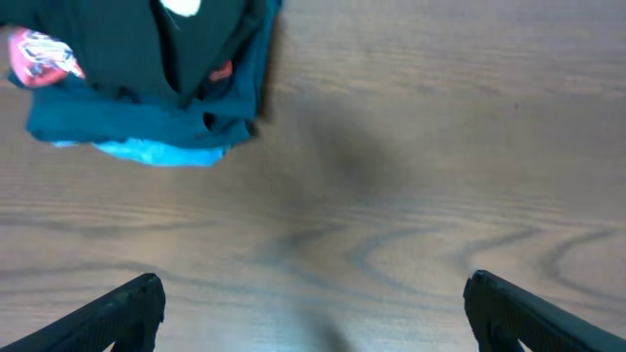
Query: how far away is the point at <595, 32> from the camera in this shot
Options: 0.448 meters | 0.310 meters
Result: 0.448 meters
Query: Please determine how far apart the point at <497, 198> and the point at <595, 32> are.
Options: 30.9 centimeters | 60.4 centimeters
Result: 30.9 centimeters
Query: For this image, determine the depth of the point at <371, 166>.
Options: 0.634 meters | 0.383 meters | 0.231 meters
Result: 0.383 meters
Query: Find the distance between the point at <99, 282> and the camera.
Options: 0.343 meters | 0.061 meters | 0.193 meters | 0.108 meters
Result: 0.343 meters
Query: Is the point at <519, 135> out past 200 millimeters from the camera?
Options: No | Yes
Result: Yes
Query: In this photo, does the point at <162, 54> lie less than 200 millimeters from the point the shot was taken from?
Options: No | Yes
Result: No
